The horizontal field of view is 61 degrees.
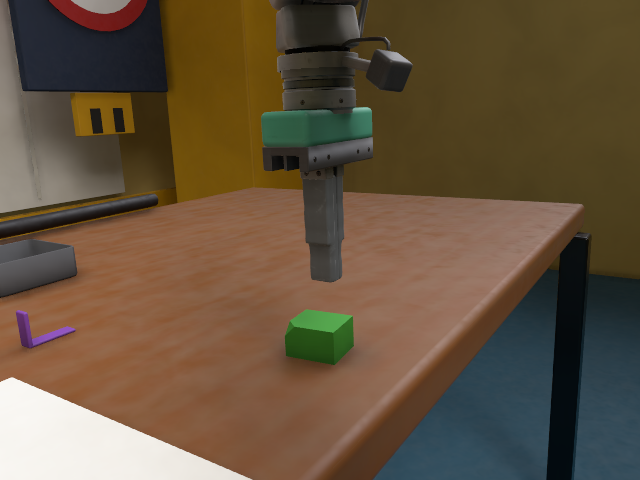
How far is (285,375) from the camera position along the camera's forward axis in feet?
1.703

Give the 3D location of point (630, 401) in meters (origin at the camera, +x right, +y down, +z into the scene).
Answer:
(1.079, 0.561, 1.902)

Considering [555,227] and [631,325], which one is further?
[631,325]

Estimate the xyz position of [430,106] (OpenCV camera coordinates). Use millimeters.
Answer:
(737, -890, 3650)

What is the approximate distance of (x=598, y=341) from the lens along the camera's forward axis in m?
2.386

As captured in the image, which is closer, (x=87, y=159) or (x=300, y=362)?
(x=300, y=362)

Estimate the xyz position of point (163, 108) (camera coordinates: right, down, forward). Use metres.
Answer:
(-1.217, -1.022, 4.256)

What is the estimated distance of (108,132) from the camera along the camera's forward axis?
2957 mm

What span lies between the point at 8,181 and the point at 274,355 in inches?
119.72

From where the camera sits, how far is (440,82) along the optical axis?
3.579 m

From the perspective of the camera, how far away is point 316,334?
53.7 cm

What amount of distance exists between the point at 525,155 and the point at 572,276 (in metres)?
2.298

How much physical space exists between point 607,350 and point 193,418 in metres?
2.285

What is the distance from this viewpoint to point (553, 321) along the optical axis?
262.5cm

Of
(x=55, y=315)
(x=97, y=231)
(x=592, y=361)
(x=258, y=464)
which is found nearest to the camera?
(x=258, y=464)

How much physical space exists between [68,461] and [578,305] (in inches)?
46.79

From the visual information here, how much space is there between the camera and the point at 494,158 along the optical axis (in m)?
3.493

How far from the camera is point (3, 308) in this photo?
743 mm

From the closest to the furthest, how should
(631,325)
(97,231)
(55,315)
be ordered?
(55,315), (97,231), (631,325)

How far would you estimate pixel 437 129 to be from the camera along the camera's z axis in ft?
12.000

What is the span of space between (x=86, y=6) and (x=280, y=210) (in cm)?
203.1

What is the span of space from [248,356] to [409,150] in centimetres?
339.1

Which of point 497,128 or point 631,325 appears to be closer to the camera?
point 631,325
